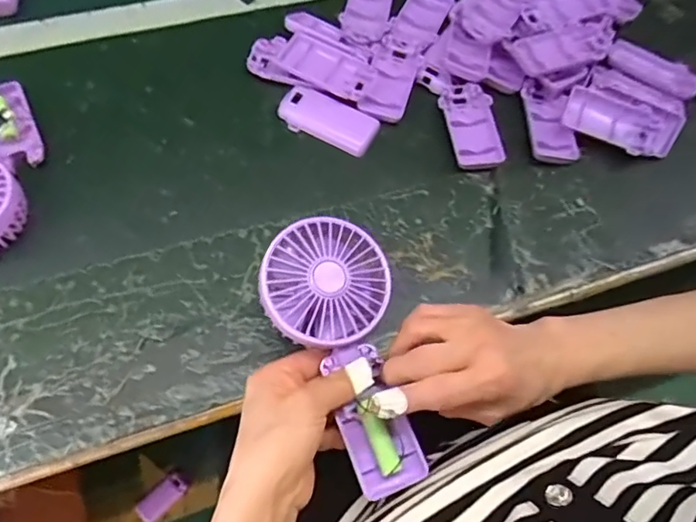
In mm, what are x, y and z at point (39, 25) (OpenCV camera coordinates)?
(-320, -244, 573)

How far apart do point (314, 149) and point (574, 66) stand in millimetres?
275

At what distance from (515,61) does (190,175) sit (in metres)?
0.35

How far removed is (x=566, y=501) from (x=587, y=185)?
0.36m

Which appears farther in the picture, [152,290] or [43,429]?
[152,290]

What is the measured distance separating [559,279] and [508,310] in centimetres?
5.7

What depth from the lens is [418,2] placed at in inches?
24.92

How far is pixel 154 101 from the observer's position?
0.54 metres

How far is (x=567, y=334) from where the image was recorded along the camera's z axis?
387 mm

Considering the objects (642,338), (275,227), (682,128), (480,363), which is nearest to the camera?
(480,363)

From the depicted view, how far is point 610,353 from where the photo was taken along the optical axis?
379mm

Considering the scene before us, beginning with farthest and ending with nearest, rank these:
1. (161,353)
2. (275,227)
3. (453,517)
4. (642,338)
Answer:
(275,227) > (161,353) > (642,338) > (453,517)

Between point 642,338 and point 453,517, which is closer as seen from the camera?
point 453,517

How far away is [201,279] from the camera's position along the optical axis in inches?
18.13

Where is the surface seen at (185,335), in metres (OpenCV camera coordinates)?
(-0.129, 0.059, 0.440)

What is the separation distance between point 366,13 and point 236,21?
14.2 centimetres

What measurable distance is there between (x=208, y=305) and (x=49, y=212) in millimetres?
164

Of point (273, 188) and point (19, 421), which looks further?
point (273, 188)

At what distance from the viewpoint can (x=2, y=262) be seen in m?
0.46

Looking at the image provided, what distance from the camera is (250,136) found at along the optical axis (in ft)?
1.71

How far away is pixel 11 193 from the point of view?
0.44m

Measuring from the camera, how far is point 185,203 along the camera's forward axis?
49.2 centimetres

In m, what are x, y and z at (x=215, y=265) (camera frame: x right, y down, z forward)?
(-0.112, 0.004, 0.467)
